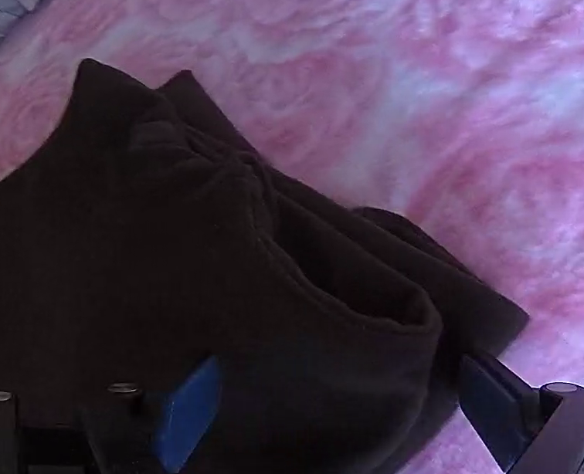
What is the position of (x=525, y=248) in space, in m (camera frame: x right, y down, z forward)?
(0.086, 0.005, 0.200)

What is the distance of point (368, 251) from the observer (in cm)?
18.9

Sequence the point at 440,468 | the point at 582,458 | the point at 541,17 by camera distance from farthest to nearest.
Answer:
the point at 541,17, the point at 440,468, the point at 582,458

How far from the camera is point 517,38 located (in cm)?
24.2

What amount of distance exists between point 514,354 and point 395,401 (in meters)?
0.048

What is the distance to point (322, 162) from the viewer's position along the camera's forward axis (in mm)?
274

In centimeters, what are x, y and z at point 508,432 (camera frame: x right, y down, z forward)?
(4.2, 3.8, 10.2)

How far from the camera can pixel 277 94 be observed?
310mm

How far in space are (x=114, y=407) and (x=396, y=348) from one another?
0.093m

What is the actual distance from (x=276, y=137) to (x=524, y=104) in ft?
0.422

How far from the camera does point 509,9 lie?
251mm

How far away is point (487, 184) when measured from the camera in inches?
8.61

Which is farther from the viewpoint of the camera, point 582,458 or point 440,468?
point 440,468

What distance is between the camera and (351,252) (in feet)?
0.614

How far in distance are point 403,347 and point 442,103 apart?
0.132 metres

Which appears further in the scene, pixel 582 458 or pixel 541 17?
pixel 541 17

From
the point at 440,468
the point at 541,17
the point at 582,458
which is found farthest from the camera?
the point at 541,17

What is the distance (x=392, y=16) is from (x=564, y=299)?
18.0cm

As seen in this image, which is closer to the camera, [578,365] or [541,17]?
[578,365]

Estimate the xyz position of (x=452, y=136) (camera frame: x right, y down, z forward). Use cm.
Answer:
(6.9, -4.3, 23.9)

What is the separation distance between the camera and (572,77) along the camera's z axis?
21.8cm

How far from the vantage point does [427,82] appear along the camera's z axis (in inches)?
10.24

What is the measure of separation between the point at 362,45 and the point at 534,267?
15.7 cm
